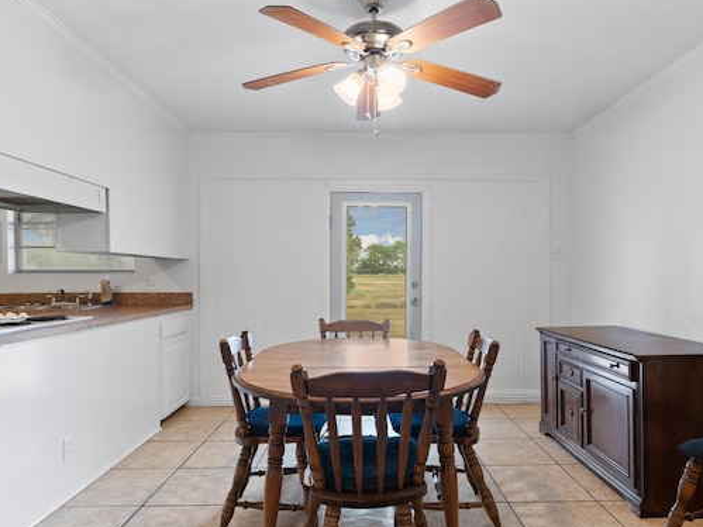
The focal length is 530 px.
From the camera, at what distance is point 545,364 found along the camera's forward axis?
3929 millimetres

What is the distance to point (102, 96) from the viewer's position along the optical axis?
11.1ft

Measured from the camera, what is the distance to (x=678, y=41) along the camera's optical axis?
2.97 meters

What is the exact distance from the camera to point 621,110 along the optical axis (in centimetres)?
397

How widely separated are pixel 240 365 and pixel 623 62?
2.93 m

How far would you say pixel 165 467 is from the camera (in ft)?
11.2

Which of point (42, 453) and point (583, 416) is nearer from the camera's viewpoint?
point (42, 453)

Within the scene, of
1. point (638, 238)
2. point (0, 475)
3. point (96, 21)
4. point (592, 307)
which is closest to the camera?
point (0, 475)

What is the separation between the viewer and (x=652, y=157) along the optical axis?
3546 mm

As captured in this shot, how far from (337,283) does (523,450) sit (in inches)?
86.1

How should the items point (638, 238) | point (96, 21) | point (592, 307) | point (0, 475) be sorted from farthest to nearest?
point (592, 307) > point (638, 238) > point (96, 21) > point (0, 475)

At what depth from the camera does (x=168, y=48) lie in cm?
315

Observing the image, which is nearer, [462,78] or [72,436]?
[462,78]

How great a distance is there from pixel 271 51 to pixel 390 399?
2.23 metres

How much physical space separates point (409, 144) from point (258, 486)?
322 centimetres

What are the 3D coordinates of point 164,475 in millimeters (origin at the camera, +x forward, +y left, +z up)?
(3263, 1131, -1284)

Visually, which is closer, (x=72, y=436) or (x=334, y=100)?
(x=72, y=436)

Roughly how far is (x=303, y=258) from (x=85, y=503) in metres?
2.64

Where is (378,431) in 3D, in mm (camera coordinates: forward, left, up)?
(1796, -92, -569)

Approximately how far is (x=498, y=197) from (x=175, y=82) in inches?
115

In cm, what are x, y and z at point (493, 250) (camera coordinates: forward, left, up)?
(493, -133, 12)

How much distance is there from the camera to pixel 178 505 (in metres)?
2.86

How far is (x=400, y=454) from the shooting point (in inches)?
72.2
